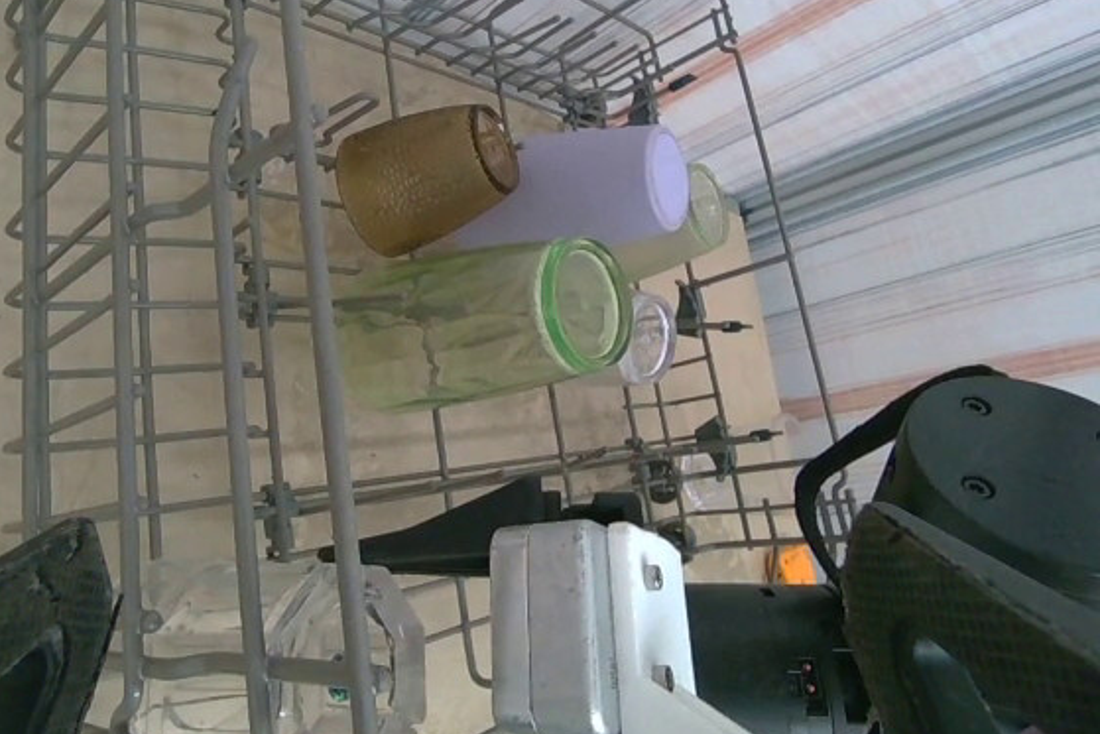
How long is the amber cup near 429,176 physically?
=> 9.6 cm
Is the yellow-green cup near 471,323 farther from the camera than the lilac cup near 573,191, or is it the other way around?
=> the lilac cup
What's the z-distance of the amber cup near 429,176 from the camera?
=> 39.0 cm
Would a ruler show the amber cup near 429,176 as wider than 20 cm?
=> no
